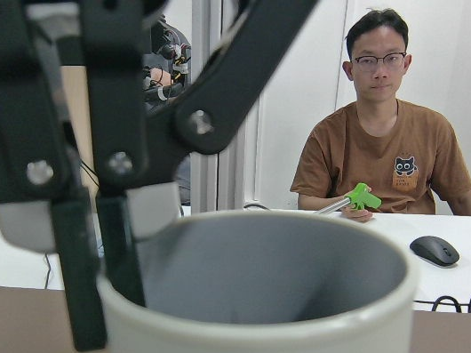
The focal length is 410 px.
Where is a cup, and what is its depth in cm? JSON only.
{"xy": [204, 351], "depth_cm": 7.7}
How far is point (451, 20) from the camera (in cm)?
211.6
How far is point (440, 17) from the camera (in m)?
2.117
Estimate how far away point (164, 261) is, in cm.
14.0
